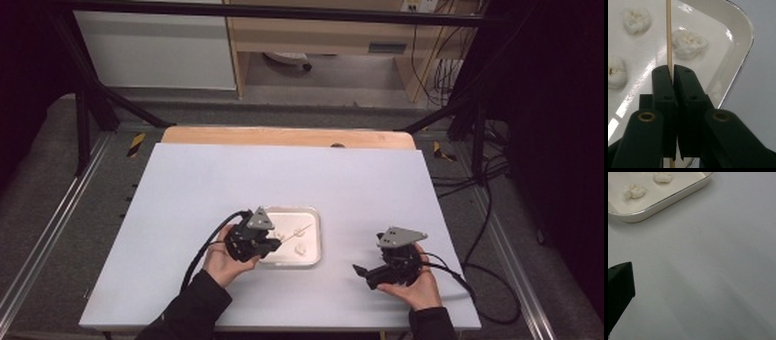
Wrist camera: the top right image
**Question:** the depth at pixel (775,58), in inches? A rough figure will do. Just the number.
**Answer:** 7

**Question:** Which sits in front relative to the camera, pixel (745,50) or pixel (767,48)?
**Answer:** pixel (745,50)

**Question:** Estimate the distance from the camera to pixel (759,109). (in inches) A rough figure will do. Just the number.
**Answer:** 7

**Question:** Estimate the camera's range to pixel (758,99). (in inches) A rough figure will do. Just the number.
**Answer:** 7

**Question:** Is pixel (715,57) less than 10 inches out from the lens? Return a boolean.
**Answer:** True

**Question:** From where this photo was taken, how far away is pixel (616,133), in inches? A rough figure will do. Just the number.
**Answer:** 5

